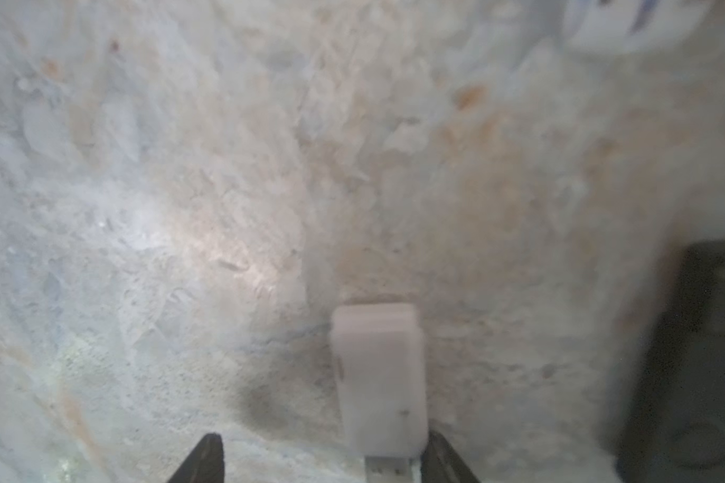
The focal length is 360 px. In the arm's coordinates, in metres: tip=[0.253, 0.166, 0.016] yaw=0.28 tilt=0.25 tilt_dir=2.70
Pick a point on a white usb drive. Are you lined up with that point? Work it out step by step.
White usb drive: at (378, 376)
Going straight down, the gripper lands at: (327, 431)
Offset right in the image ≈ 0.013 m
Offset up in the image ≈ 0.024 m
Image right, in the arm's axes = (cos(yaw), sin(yaw)) = (cos(0.28), sin(0.28)) = (0.961, 0.276)
Image up, in the arm's axes = (-sin(yaw), cos(yaw)) = (-0.276, 0.961)
Move = offset right * image right + offset up * image up = 0.013 * (0.961, 0.276) + 0.024 * (-0.276, 0.961) = (0.006, 0.027) m
Goal = tip + move = (0.253, 0.166) + (0.006, 0.027) = (0.259, 0.193) m
Distance to move = sqrt(0.006^2 + 0.027^2) = 0.028 m
Lined up (within 0.02 m)? 0.028 >= 0.02, so no
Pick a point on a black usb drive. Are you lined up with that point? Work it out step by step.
Black usb drive: at (706, 366)
Going straight down, the gripper lands at: (327, 431)
Offset right in the image ≈ 0.076 m
Offset up in the image ≈ 0.035 m
Image right, in the arm's axes = (cos(yaw), sin(yaw)) = (cos(0.28), sin(0.28)) = (0.961, 0.276)
Image up, in the arm's axes = (-sin(yaw), cos(yaw)) = (-0.276, 0.961)
Move = offset right * image right + offset up * image up = 0.076 * (0.961, 0.276) + 0.035 * (-0.276, 0.961) = (0.063, 0.055) m
Goal = tip + move = (0.253, 0.166) + (0.063, 0.055) = (0.316, 0.221) m
Distance to move = sqrt(0.063^2 + 0.055^2) = 0.084 m
Lined up (within 0.02 m)? 0.084 >= 0.02, so no
